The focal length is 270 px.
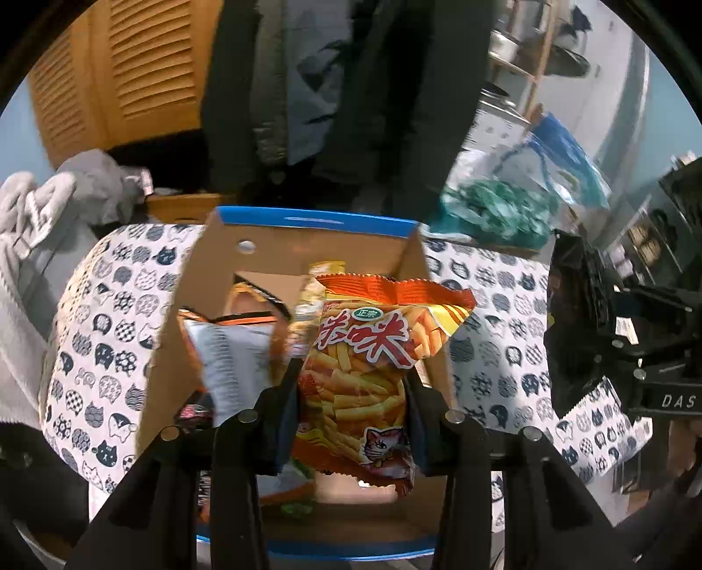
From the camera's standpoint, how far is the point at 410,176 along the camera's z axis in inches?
16.39

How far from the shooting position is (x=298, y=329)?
0.25m

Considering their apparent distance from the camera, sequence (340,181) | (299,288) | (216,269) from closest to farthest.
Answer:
(216,269) < (299,288) < (340,181)

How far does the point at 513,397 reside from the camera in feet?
0.96

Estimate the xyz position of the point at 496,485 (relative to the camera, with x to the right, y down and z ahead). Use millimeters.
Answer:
(166, 215, 214)

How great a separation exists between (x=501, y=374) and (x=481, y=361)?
41mm

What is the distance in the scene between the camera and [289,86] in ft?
1.15

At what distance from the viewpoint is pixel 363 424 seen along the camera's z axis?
84 mm

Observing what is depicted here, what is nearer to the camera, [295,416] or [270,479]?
[295,416]

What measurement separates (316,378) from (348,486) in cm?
20.6

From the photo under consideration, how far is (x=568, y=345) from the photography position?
10.8 centimetres

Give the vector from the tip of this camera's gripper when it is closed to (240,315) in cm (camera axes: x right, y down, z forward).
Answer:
(-8.5, -1.9, 6.8)

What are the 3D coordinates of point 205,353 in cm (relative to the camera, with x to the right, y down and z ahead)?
(-9.6, 3.8, 15.8)

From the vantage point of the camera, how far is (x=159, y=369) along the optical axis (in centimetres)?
16.5

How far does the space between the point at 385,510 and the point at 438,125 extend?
1.746 ft

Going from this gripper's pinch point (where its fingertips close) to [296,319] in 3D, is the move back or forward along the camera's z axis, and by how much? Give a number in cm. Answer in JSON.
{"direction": "forward", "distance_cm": 12.6}

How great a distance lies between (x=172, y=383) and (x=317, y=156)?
505mm

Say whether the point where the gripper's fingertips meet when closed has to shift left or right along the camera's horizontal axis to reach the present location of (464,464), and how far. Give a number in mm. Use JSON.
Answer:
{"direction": "right", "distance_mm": 30}

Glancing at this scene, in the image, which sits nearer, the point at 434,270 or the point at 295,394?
the point at 295,394

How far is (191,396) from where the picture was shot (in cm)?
20.5

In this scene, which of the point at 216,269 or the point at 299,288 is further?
the point at 299,288

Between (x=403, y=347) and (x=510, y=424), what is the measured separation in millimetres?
298

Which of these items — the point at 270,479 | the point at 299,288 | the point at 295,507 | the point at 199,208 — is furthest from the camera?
the point at 199,208

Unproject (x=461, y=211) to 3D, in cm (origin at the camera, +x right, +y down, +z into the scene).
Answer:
(21.3, -15.8, 46.1)

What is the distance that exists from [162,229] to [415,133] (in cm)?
44.6

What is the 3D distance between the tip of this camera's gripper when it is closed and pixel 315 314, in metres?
0.13

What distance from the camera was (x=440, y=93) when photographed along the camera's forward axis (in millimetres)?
323
